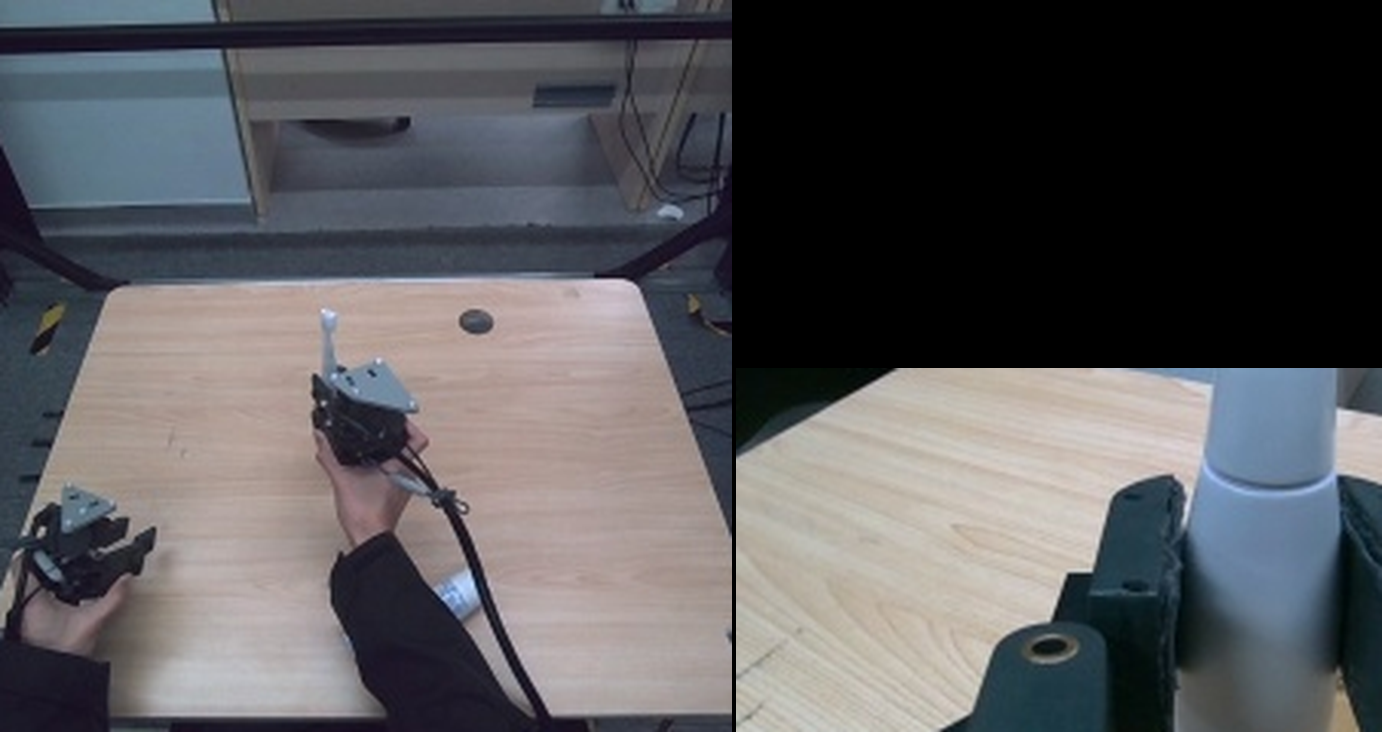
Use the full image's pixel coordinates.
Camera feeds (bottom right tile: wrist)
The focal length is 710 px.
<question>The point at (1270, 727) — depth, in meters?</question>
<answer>0.093 m.</answer>
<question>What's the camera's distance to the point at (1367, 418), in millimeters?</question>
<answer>380 mm.</answer>
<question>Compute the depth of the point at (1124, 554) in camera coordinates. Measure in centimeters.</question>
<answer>8.4 cm.</answer>
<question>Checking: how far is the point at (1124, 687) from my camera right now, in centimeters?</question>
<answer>7.9 cm.</answer>
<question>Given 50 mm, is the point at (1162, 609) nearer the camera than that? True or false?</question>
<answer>False.</answer>
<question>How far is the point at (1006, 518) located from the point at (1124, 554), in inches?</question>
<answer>10.6 in.</answer>
